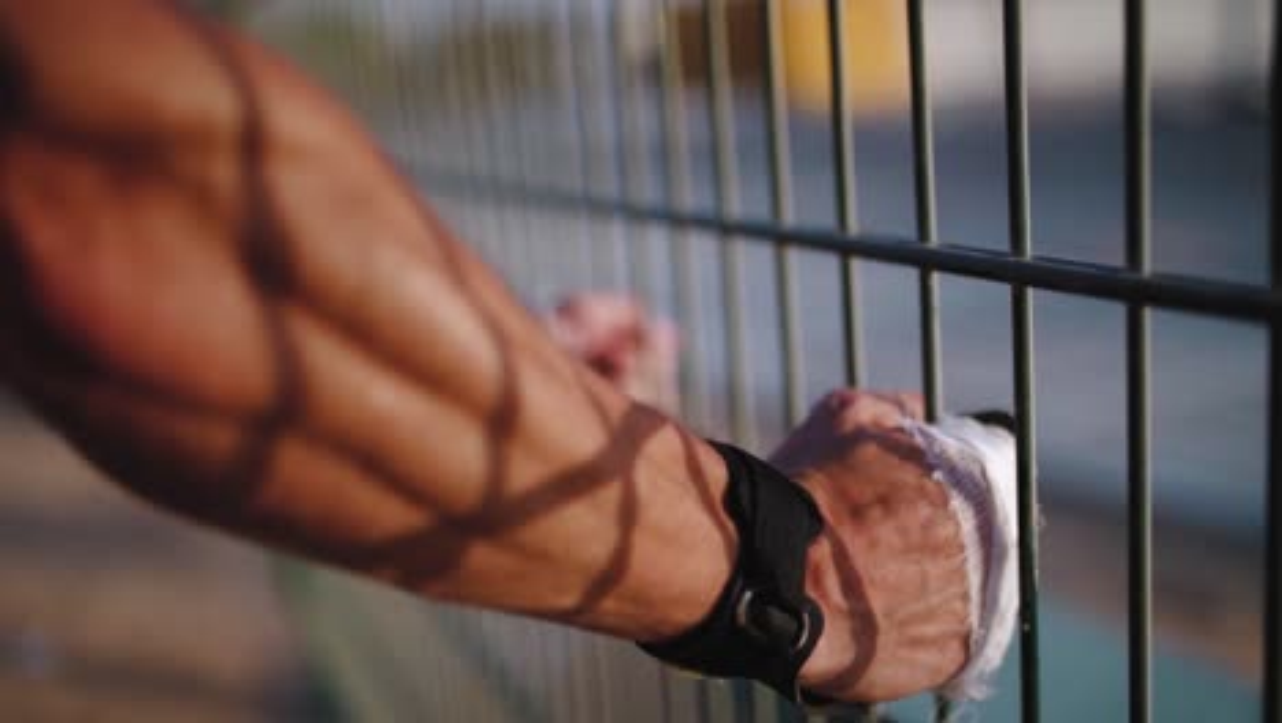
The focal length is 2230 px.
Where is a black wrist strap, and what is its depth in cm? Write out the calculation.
Location: (757, 584)
Endpoints: (746, 677), (773, 469)
Apparent size = sqrt((773 - 746)^2 + (677 - 469)^2) = 210 px
True size ≈ 7.0 cm
Depth = focal length * true size / apparent size = 2230 * 7.0 / 210 = 74.3 cm
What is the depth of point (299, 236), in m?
0.608
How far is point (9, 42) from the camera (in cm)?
58.7
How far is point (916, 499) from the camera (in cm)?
79.5
